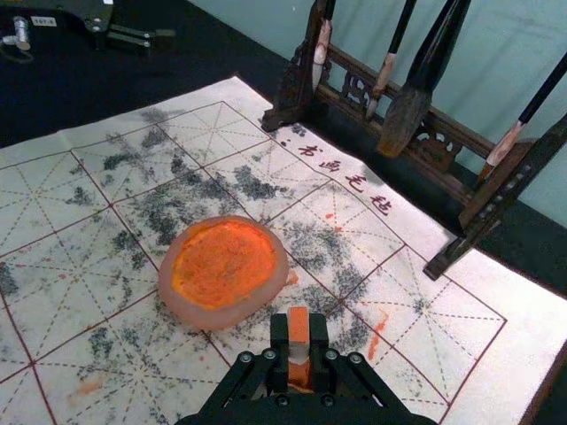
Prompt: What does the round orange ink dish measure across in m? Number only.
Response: 0.101

